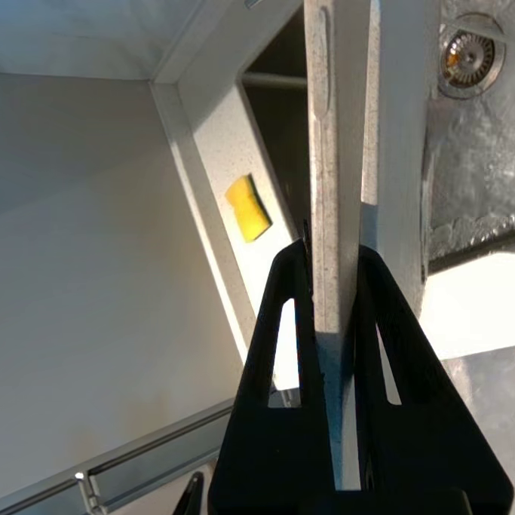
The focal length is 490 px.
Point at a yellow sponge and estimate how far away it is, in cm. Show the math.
Position in the image: (240, 194)
Edge pixels: (234, 182), (259, 235)
Span in the image = √((259 - 234)² + (235 - 182)²) = 59 px
Real span ≈ 10.1 cm
Depth = focal length · real span / span in the image = 490 · 10.1 / 59 = 83.9 cm
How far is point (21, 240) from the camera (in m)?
0.677
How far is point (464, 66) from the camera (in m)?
0.731
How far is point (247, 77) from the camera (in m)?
0.774
